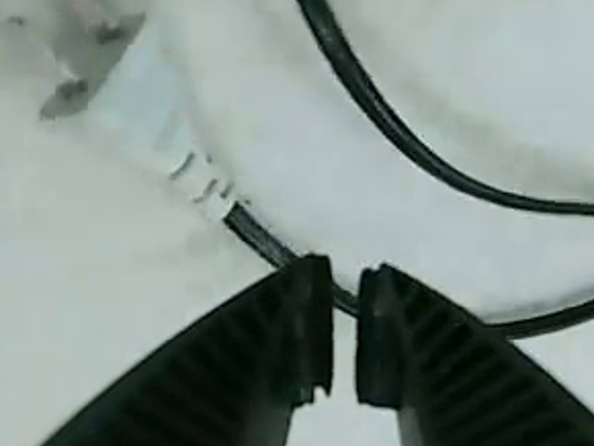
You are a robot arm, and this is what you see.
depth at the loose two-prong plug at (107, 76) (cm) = 16.7
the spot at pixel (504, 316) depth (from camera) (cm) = 21.5
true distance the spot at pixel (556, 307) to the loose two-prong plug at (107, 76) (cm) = 11.8
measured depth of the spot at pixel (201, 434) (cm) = 10.0
